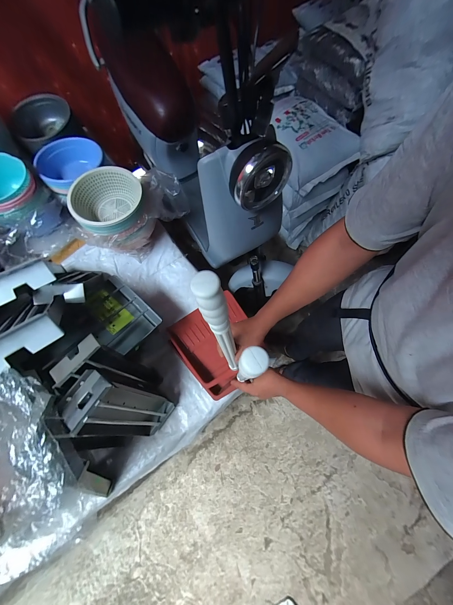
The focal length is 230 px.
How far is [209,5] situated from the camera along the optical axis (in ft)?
0.829

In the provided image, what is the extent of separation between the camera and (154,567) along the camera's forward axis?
891 millimetres

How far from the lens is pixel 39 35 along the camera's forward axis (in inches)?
34.03

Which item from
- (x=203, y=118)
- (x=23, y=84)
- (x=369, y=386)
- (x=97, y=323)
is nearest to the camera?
(x=369, y=386)

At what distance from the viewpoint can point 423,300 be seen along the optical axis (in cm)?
25.5

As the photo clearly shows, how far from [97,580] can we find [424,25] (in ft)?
7.245

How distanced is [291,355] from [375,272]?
2.489 ft

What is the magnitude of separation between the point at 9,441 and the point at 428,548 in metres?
1.461

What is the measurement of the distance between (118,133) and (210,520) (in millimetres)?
1977

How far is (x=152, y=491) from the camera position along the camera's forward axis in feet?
3.245

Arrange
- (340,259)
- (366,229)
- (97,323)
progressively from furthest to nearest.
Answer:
(97,323), (340,259), (366,229)

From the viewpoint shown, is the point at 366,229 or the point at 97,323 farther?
the point at 97,323

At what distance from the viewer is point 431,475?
8.92 inches

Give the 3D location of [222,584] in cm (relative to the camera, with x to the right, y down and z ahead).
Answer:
(-1.7, 108.9, 87.3)

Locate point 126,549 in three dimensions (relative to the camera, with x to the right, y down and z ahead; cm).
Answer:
(-40.3, 99.7, 91.1)

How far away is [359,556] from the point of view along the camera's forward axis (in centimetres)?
88.7

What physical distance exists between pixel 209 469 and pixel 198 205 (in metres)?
1.211

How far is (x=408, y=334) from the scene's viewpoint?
275 millimetres

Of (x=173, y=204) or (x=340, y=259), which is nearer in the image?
(x=340, y=259)

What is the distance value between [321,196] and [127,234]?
36.16 inches

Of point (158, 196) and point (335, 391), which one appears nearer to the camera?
point (335, 391)

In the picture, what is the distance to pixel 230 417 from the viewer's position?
42.92 inches

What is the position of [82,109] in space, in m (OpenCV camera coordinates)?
(-0.710, -0.951, 1.113)
